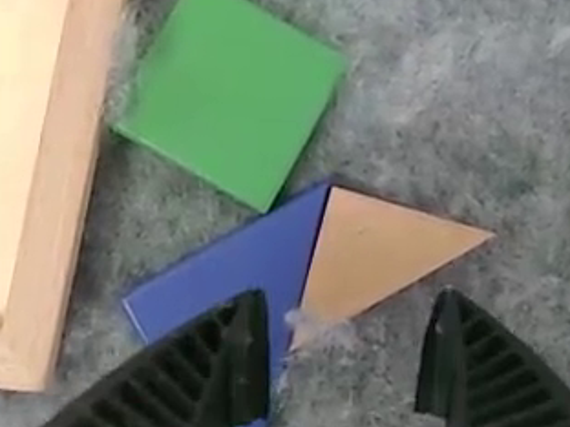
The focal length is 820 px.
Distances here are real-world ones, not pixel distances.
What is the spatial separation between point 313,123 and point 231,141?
1.7 centimetres

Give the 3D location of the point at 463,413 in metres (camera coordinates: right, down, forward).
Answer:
(0.023, 0.025, 0.104)

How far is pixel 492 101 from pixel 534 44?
0.051 feet

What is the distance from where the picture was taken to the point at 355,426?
0.169 meters

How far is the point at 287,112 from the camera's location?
165mm

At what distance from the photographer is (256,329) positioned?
0.127 m

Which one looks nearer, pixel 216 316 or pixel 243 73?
pixel 216 316

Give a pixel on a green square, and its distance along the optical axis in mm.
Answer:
[227,88], 163 mm

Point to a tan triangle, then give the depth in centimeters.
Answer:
(371, 245), 16.5 centimeters

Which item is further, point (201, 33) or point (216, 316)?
point (201, 33)

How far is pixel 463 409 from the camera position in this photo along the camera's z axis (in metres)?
0.105

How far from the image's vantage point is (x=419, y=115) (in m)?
0.173

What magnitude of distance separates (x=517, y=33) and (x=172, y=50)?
0.242 feet

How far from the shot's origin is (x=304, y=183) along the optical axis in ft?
0.560

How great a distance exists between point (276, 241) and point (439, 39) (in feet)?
0.183

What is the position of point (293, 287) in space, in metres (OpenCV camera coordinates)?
(0.002, 0.015, 0.164)

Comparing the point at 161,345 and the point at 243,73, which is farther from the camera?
the point at 243,73

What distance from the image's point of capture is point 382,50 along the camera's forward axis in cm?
17.1

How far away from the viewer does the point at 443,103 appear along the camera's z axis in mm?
173
